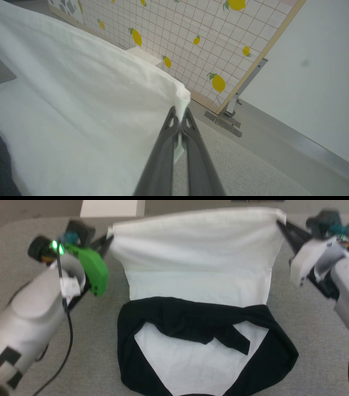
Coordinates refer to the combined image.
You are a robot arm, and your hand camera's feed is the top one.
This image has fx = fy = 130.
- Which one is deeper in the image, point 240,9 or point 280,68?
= point 280,68
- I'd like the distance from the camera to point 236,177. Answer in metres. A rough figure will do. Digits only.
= 0.23
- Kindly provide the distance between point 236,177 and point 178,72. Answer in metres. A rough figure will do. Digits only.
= 0.68
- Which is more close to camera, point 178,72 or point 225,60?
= point 225,60
